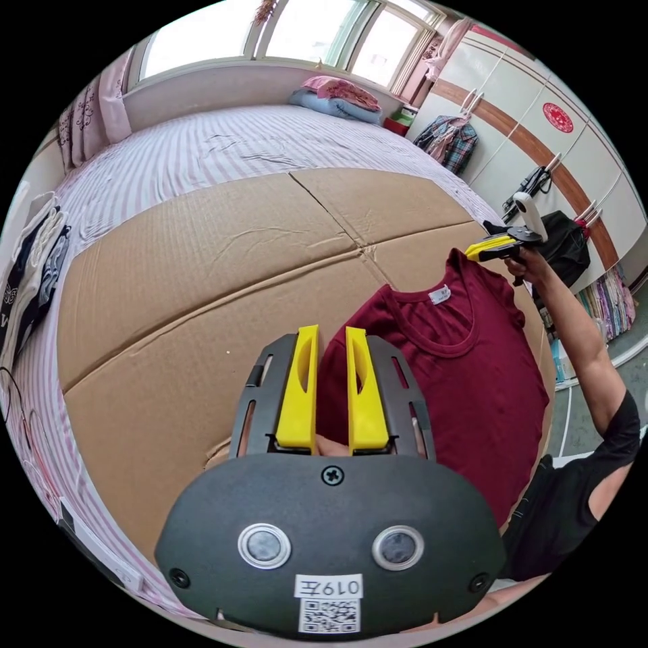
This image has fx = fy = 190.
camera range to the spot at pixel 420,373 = 0.272 m
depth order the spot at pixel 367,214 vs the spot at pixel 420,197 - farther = the spot at pixel 420,197
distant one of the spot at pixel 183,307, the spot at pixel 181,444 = the spot at pixel 183,307
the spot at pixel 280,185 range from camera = 0.366 m
